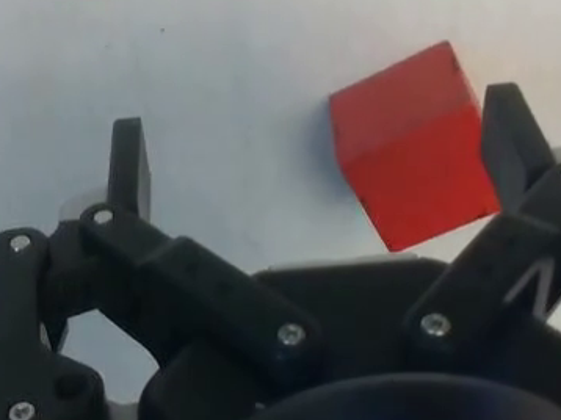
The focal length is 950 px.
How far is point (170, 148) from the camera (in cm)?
39.9
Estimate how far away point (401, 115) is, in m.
0.338
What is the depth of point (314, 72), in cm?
37.2
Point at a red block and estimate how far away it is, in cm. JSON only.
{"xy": [403, 121], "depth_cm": 33.4}
